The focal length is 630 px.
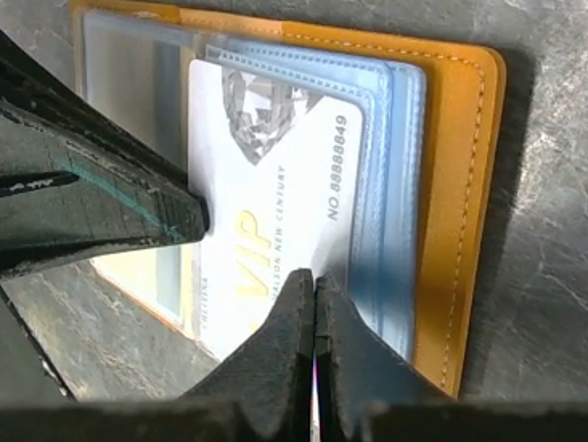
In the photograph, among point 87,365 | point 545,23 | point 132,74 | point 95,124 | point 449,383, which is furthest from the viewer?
point 87,365

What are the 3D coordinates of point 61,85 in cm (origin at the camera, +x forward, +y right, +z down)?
(16.8, -6.1, -3.6)

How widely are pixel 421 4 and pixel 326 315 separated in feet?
0.222

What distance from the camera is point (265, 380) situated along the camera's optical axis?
0.085 meters

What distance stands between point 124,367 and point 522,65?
202mm

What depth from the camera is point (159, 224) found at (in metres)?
0.172

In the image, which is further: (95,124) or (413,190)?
(95,124)

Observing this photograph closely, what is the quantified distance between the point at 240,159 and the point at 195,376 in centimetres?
9.4

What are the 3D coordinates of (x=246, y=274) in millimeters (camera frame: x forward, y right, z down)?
(172, -13, 14)

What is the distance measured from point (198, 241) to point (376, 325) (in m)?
0.062

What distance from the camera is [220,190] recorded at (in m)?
0.171

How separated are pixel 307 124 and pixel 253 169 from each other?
0.90 inches

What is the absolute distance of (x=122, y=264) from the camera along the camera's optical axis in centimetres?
22.0

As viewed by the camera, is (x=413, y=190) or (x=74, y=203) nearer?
(x=413, y=190)

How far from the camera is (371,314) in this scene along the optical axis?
0.144m

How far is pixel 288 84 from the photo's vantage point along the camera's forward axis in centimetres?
14.5

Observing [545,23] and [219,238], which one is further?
[219,238]

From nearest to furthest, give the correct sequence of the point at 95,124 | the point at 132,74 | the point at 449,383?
the point at 449,383 < the point at 95,124 < the point at 132,74

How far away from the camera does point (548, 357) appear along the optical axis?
12.6 centimetres

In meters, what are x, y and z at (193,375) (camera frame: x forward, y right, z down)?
(0.223, -0.035, 0.054)

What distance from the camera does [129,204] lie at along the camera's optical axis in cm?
16.8

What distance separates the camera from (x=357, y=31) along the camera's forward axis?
0.138 metres

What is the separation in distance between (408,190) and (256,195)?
0.046 m
